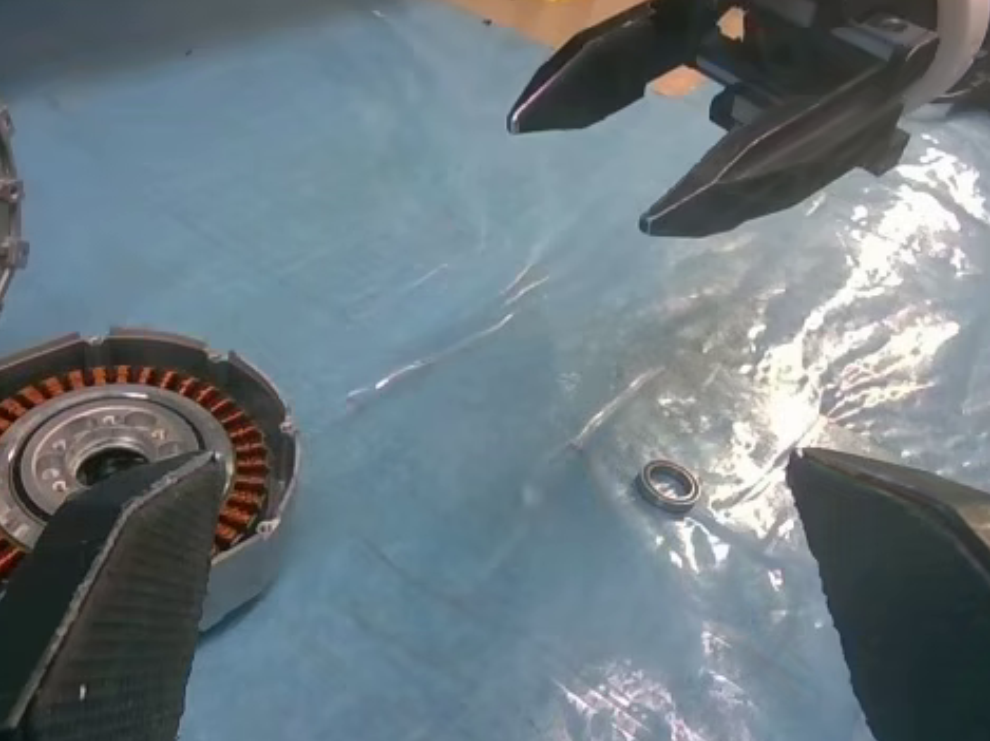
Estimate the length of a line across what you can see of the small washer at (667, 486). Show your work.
Actual size ≈ 2.0 cm
Endpoints: (641, 469), (694, 504)
Size in pixels = √((694 - 641)² + (504 - 469)²) = 64 px
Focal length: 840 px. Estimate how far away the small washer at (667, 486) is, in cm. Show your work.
Distance = focal length × actual size / size in pixels = 840 × 2.0 / 64 = 26.2 cm
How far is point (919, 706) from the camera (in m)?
0.077
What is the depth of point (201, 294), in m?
0.315
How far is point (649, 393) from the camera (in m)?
0.309
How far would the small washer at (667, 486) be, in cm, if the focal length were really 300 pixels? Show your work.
Distance = focal length × actual size / size in pixels = 300 × 2.0 / 64 = 9.4 cm
